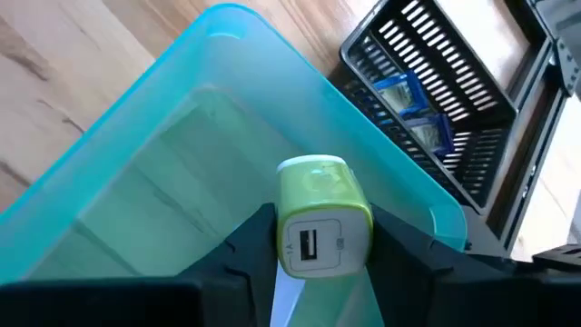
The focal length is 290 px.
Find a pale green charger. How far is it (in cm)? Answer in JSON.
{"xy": [325, 218], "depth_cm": 8.4}
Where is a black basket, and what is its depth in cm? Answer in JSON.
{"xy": [406, 37], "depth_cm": 24.6}
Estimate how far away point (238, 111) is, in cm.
19.5
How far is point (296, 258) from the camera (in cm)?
8.6
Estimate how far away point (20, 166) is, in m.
0.140
